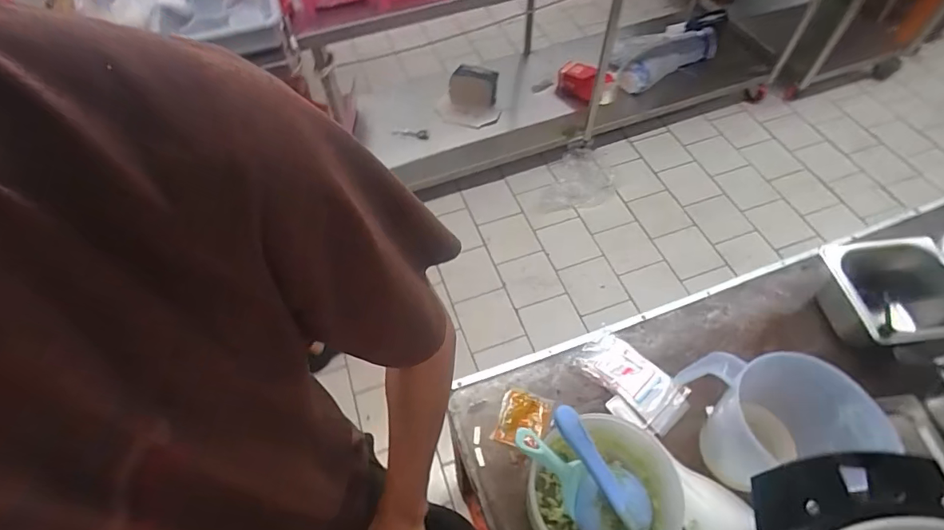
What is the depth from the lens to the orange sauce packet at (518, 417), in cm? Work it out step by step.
Edge pixels: (531, 393), (514, 446)
Physical size parallel to the image plane ≈ 8.2 cm
Size in the image = √((531 - 514)² + (446 - 393)²) = 56 px
Focal length ≈ 470 px
Distance = focal length × physical size / size in the image = 470 × 8.2 / 56 = 68.8 cm
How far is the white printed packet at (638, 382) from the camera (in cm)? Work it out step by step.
Edge pixels: (581, 348), (678, 420)
Physical size parallel to the image plane ≈ 18.1 cm
Size in the image = √((678 - 581)² + (420 - 348)²) = 121 px
Distance = focal length × physical size / size in the image = 470 × 18.1 / 121 = 70.3 cm
